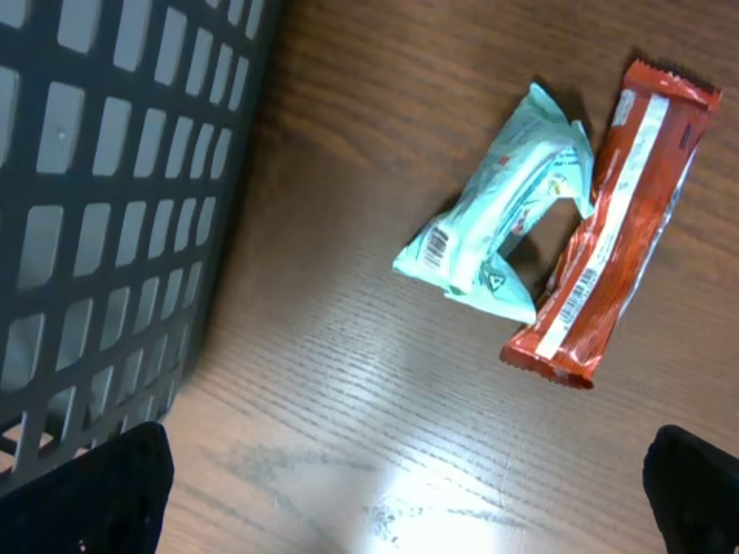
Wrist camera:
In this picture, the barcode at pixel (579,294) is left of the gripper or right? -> Right, as far as I can tell.
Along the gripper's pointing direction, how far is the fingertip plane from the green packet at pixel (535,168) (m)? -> 0.167 m.
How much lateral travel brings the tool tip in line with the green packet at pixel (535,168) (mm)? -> I'd say 63 mm to the right.
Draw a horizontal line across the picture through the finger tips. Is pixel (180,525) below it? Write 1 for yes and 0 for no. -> 1.
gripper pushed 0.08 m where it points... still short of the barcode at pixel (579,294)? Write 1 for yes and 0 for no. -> 1
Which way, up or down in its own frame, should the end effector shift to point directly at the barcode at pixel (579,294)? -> It's down.
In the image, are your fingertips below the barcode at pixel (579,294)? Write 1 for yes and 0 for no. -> 1.
